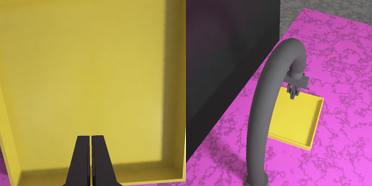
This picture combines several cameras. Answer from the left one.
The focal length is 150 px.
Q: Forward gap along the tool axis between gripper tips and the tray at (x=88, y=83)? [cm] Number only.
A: 14
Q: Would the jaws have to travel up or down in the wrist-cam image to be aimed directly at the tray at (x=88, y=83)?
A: up
